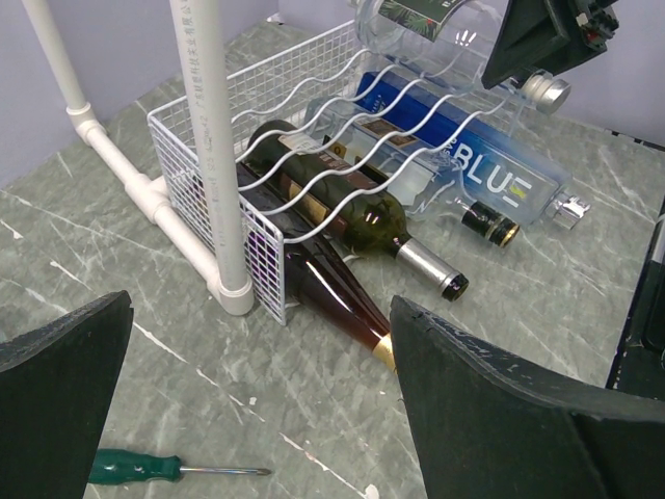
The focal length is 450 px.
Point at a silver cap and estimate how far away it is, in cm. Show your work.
Pixel: (546, 88)
Edge pixels: (532, 75), (561, 105)
Size in pixels = √((561 - 532)² + (105 - 75)²) = 42 px
Physical size ≈ 4.0 cm
Depth = focal length × physical size / size in pixels = 450 × 4.0 / 42 = 42.9 cm
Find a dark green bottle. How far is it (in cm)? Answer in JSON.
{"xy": [368, 226], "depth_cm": 45.3}
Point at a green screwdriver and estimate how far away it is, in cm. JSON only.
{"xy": [121, 467], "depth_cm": 35.8}
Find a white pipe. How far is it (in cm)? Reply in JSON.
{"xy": [194, 36], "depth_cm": 23.4}
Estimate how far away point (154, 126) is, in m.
0.431
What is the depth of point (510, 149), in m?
0.498
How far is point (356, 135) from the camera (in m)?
0.522
